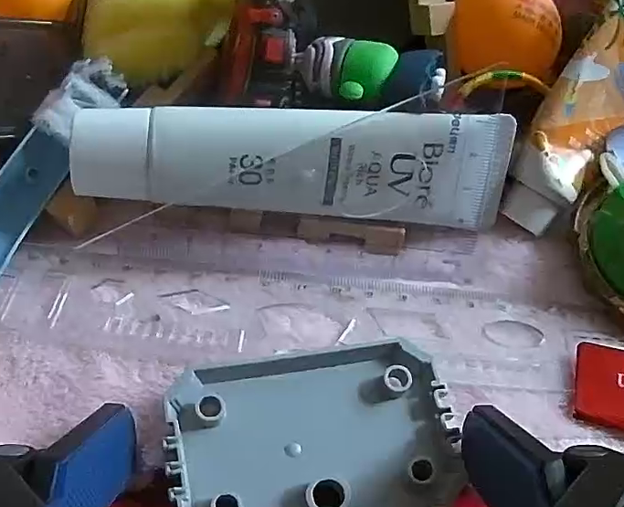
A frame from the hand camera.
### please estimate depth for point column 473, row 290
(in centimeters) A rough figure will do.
20

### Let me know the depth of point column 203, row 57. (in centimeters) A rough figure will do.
22

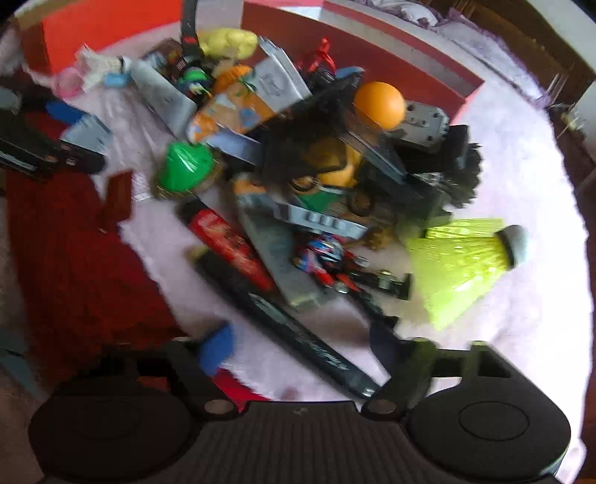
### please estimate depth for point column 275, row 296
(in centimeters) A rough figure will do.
16

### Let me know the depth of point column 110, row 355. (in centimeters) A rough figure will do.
7

